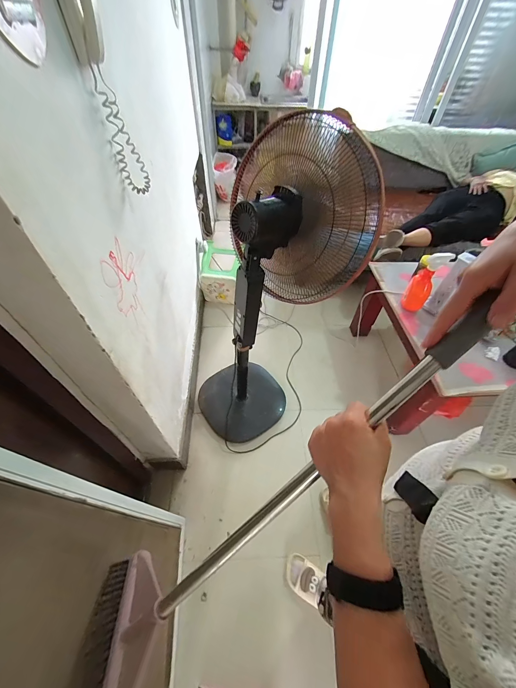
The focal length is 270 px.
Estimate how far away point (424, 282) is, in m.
1.20
